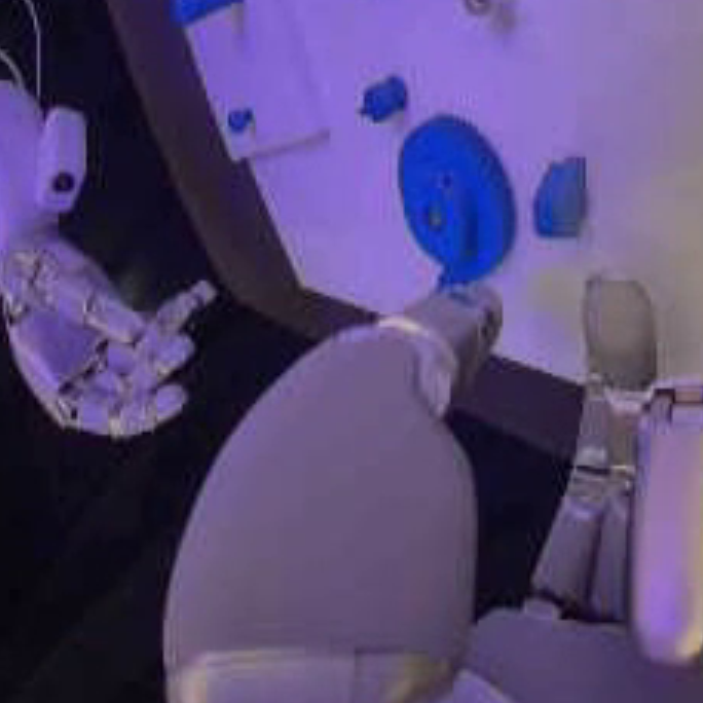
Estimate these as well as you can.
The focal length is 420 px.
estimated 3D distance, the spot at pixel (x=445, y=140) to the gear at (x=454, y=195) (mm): 18
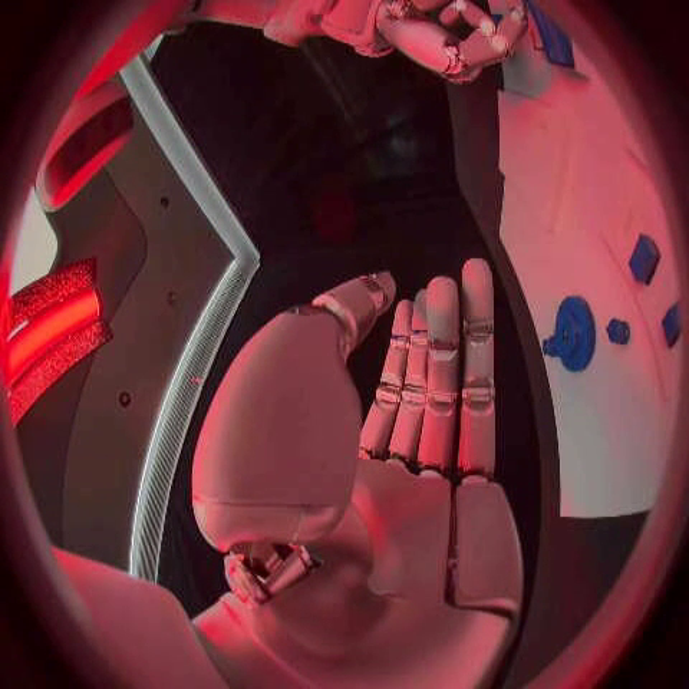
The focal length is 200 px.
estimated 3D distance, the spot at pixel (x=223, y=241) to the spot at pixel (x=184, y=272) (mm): 456
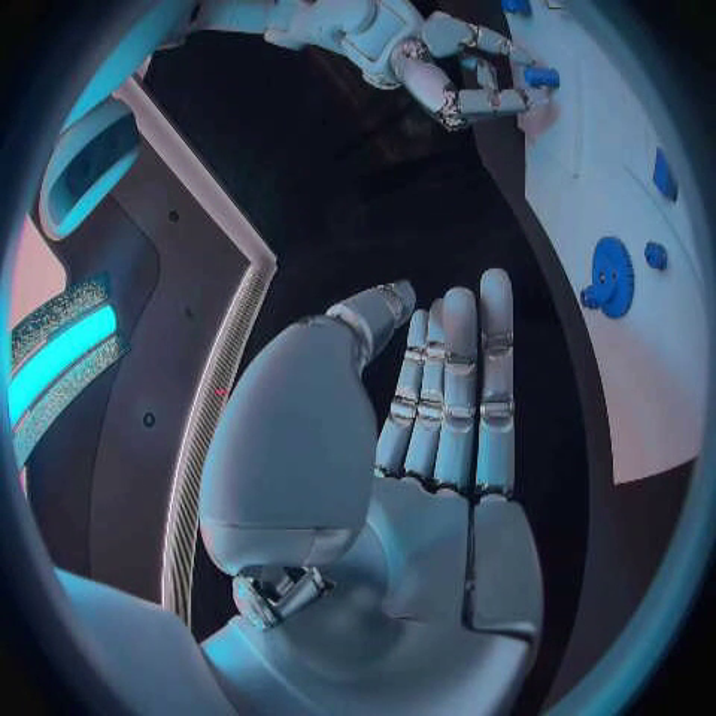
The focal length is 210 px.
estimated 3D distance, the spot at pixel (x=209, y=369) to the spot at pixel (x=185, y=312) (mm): 396
